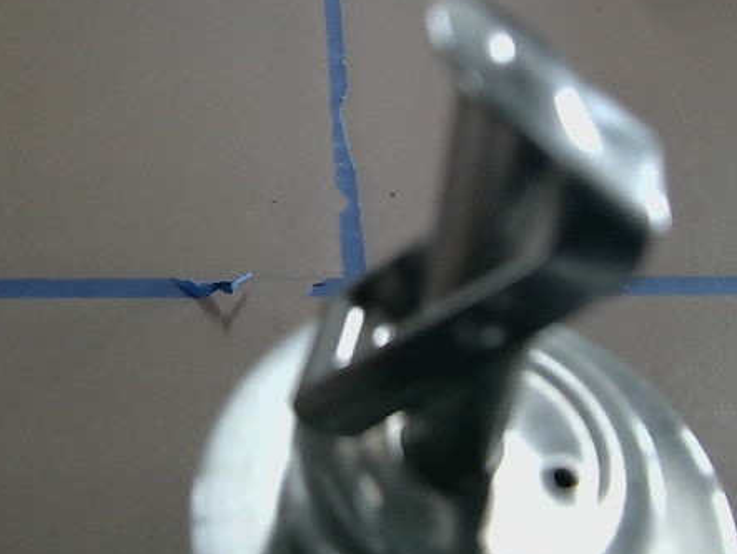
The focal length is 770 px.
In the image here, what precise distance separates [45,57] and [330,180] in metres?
0.184

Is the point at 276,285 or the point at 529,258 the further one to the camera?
the point at 276,285

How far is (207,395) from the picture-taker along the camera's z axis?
0.900 feet

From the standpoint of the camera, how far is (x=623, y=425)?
18.1 centimetres

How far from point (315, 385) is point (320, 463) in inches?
0.85

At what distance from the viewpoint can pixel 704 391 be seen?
0.294 meters

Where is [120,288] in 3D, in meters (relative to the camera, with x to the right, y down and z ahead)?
(-0.099, 0.005, 0.304)

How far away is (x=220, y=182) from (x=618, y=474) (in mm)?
235

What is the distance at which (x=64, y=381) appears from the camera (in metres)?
0.272

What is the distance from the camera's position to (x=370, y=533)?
15.6cm

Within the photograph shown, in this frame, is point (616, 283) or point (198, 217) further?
point (198, 217)

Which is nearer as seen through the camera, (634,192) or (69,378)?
(634,192)

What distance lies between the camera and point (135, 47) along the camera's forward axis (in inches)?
16.78

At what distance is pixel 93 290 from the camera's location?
11.89 inches

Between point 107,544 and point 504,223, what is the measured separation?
172mm

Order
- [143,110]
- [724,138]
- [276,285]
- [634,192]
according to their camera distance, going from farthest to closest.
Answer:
[724,138] > [143,110] > [276,285] > [634,192]

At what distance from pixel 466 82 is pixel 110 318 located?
0.690 feet

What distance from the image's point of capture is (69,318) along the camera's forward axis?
0.292m

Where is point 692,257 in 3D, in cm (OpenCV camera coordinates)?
(14.3, -0.9, 34.5)

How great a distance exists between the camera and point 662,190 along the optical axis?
14.79 inches

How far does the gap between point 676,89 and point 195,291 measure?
0.992 feet

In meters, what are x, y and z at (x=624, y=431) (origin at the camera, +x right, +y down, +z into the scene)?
(0.059, 0.035, 0.181)

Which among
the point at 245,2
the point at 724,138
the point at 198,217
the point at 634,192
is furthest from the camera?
the point at 245,2
